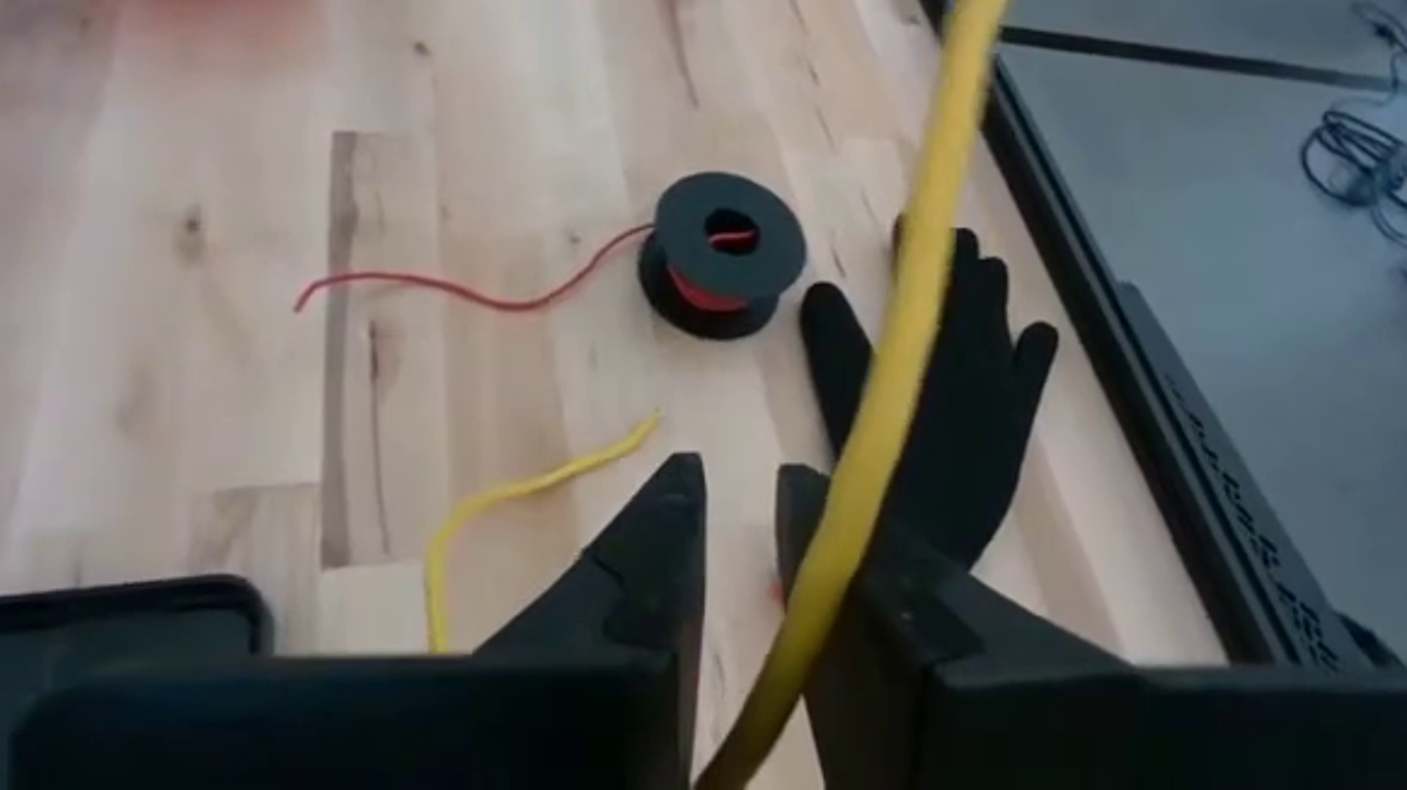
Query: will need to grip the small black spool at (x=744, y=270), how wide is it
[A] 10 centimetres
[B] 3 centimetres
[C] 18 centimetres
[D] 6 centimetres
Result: D
